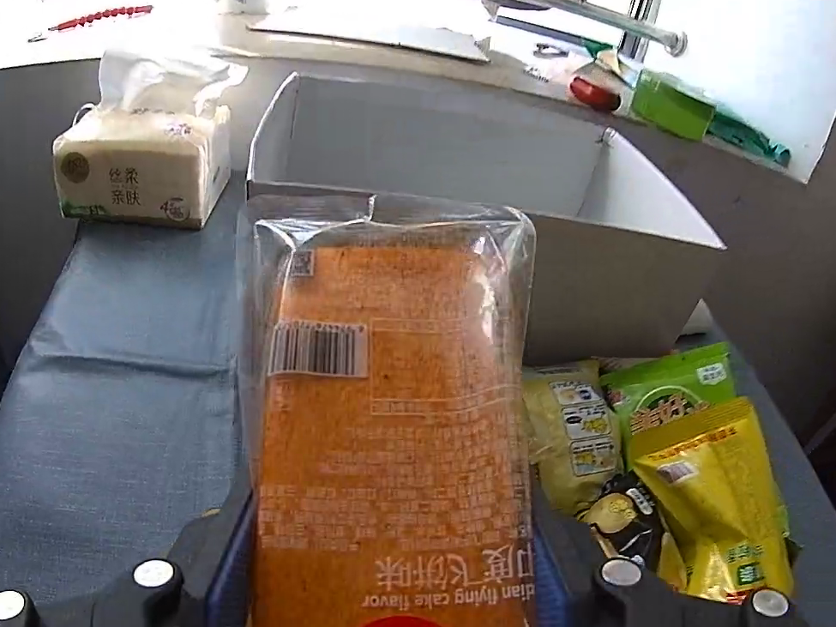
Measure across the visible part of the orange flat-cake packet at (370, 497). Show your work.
Physical span ≈ 5.2 cm
Opposite edges: (258, 497), (527, 499)
Span in the image = √((527 − 258)² + (499 − 497)²) = 269 px
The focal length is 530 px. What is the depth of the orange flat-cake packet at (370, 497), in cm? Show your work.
Depth = focal length × physical span ÷ span in the image = 530 × 5.2 ÷ 269 = 10.2 cm
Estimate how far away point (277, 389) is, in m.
0.112
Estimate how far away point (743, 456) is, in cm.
21.6
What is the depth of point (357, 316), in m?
0.122
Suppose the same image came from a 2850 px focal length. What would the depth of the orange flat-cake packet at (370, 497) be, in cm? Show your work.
Depth = focal length × physical span ÷ span in the image = 2850 × 5.2 ÷ 269 = 55.1 cm
